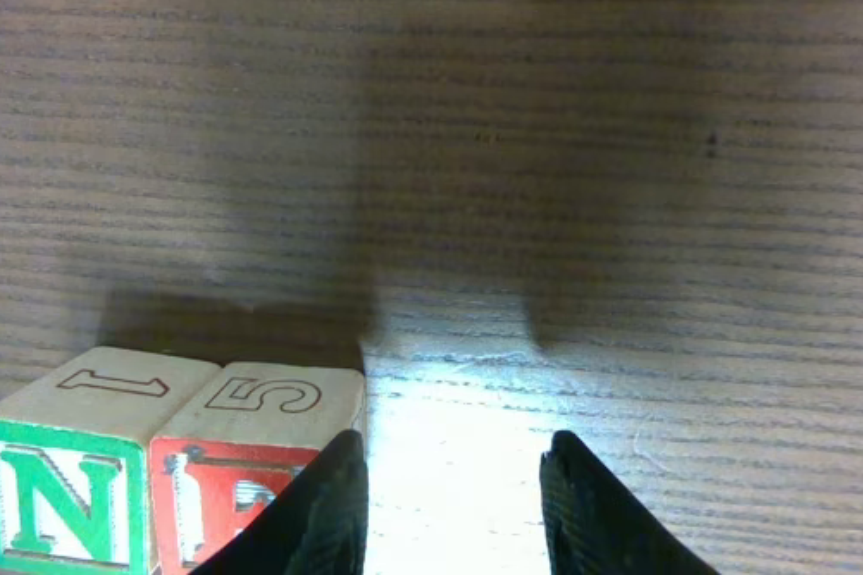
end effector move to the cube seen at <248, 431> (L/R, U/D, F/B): Left 1.3 inches, then up 0.2 inches, then forward 0.1 inches.
